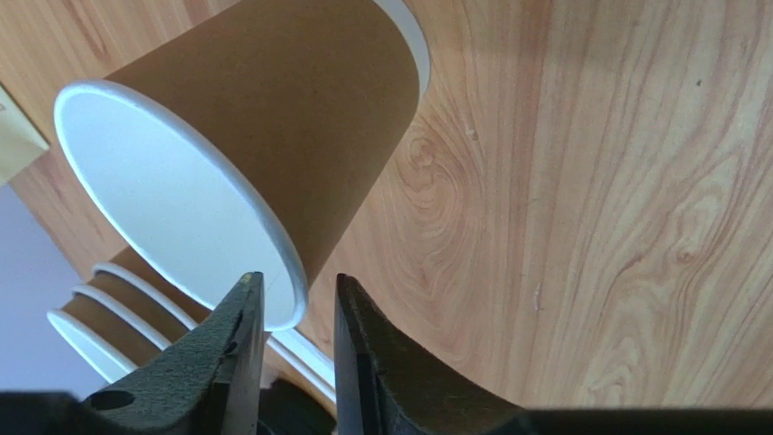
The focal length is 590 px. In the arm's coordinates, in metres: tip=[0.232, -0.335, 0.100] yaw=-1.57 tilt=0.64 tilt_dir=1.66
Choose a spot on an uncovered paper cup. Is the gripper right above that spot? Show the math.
Uncovered paper cup: at (228, 141)
Spot straight below the gripper: (333, 249)
Gap right in the picture ~ -0.021 m
Gap up in the picture ~ 0.037 m
Picture right, in the arm's axes = (cos(yaw), sin(yaw)) = (cos(-1.57), sin(-1.57)) = (0.001, -1.000)
Picture up, in the arm's axes = (-sin(yaw), cos(yaw)) = (1.000, 0.001)
Move = gap right * picture right + gap up * picture up = -0.021 * (0.001, -1.000) + 0.037 * (1.000, 0.001) = (0.037, 0.021) m
New position = tip + move = (0.232, -0.335) + (0.037, 0.021) = (0.269, -0.314) m
Length of the move = sqrt(0.037**2 + 0.021**2) = 0.043 m
Lined up (within 0.02 m)? 0.043 >= 0.02, so no
